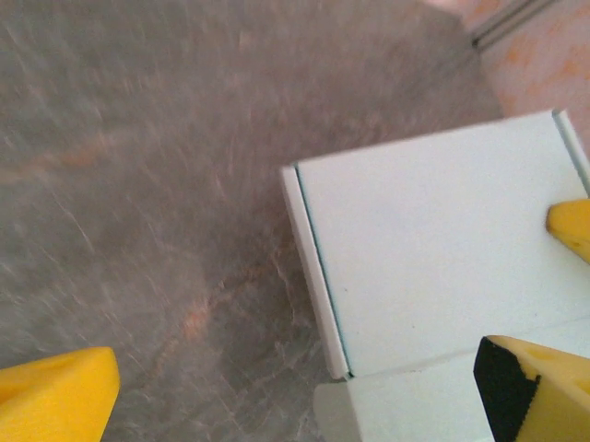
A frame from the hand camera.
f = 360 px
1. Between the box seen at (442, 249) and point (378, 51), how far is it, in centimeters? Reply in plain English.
Straight-line distance, point (378, 51) to the box seen at (442, 249): 29.7 cm.
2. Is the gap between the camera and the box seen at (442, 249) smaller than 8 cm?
No
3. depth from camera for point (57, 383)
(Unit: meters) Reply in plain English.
Point (57, 383) sits 0.073 m from the camera.
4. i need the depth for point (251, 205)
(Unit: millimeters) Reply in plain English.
Point (251, 205) appears at a camera distance of 228 mm.
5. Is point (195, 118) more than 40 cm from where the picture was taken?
No
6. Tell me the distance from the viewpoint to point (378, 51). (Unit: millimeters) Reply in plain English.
The range from the camera to point (378, 51) is 391 mm.
